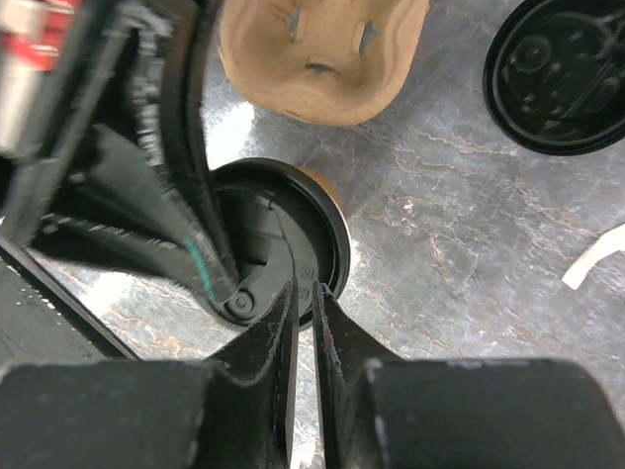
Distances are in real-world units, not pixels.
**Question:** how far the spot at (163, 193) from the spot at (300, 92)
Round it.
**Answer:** Roughly 5 inches.

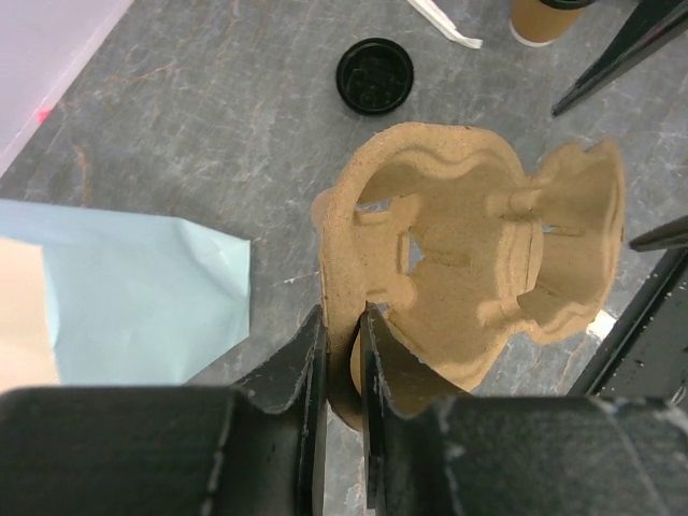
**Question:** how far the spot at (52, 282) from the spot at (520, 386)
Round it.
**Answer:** Roughly 17 inches.

